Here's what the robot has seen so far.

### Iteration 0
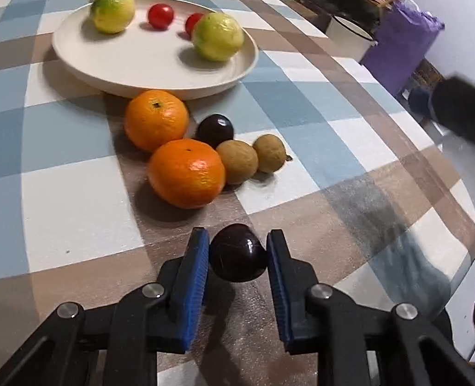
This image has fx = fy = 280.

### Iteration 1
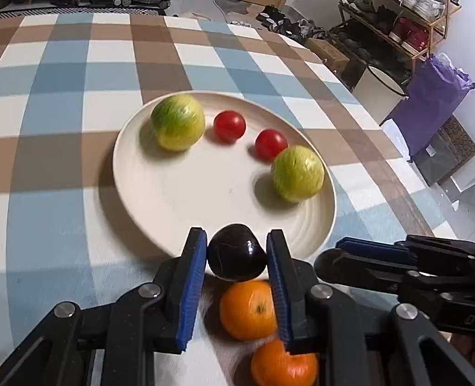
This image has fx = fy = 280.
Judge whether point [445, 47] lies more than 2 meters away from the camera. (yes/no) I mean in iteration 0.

no

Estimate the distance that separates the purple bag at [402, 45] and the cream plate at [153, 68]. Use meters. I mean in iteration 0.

1.352 meters

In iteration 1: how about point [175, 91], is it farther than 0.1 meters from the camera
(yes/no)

yes

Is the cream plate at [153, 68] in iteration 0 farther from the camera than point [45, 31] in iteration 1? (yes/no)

no

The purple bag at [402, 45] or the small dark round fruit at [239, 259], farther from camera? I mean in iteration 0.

the purple bag

